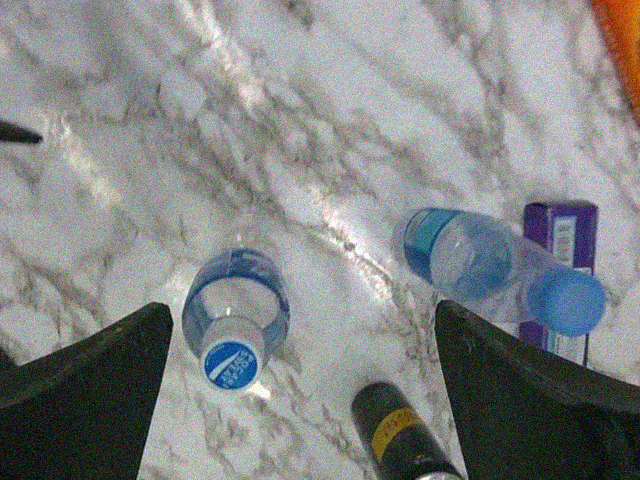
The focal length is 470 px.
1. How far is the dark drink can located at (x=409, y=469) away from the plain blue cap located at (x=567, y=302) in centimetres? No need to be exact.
18 cm
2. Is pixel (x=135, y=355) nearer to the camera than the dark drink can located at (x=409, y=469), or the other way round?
pixel (x=135, y=355)
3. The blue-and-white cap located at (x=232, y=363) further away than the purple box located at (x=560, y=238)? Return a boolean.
false
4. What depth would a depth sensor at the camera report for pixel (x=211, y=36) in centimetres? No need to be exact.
39 cm
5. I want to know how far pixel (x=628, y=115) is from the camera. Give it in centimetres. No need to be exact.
44 cm
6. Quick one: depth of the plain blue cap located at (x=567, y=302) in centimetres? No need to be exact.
22 cm
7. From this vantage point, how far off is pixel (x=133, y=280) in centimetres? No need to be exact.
41 cm
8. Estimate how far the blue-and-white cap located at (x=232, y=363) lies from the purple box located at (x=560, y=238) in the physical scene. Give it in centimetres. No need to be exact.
33 cm
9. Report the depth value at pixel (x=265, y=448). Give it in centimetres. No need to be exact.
45 cm
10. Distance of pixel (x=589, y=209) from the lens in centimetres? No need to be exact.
41 cm
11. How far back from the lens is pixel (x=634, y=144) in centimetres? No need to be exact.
45 cm
